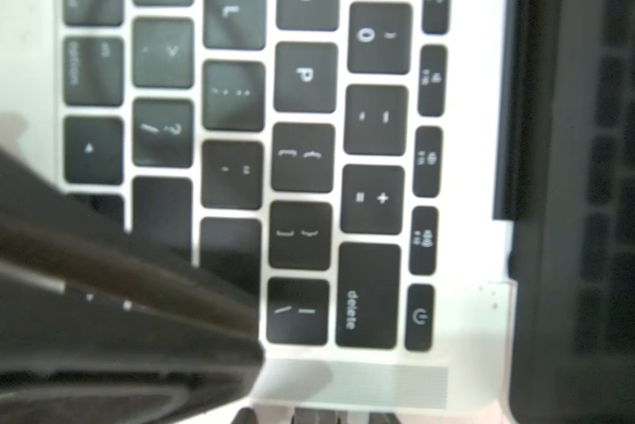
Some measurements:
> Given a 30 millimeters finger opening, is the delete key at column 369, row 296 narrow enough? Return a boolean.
True
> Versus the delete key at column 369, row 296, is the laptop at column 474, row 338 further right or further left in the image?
right
